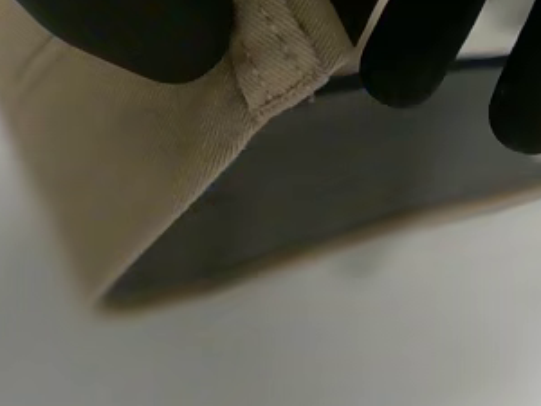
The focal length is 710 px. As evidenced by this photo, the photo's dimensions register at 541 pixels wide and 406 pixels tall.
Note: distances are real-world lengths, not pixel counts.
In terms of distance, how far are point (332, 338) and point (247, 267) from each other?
3.7 centimetres

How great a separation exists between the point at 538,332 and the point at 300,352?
86mm

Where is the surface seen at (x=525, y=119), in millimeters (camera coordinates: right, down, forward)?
(44, -14, 118)

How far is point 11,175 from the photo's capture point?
0.231 meters

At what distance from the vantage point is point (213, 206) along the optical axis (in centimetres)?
23.9

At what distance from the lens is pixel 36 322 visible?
0.754 ft

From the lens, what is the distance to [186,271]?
237mm

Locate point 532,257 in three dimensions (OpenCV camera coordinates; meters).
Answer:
(0.094, 0.019, 0.253)

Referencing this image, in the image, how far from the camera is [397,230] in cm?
24.7

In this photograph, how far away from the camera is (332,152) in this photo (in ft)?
0.804

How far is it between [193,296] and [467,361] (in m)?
0.096

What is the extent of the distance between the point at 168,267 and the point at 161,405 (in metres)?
0.043

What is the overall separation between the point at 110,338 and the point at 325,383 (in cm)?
7.1

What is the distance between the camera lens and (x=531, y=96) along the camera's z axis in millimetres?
117

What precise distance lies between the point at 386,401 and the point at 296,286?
49 mm

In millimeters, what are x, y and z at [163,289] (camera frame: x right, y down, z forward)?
(-34, 27, 235)

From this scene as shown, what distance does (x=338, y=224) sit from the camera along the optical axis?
24.4 centimetres

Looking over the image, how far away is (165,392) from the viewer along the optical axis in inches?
9.20
